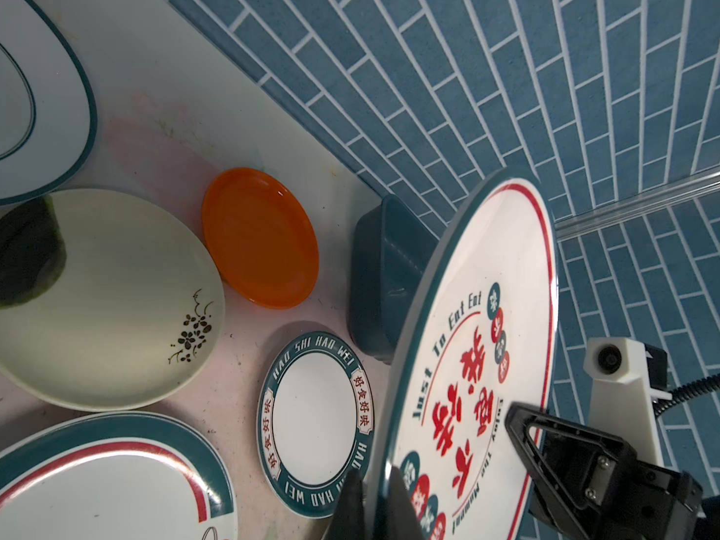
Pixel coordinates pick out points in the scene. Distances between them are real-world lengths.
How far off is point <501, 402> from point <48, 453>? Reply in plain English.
The vector from point <48, 453> to point <501, 402> has a length of 26.8 cm.
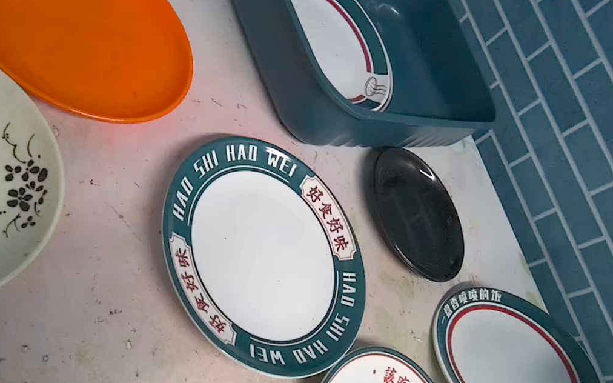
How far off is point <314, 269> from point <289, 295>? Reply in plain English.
The vector from point <289, 295> to point <314, 269> has a length of 3.7 cm.
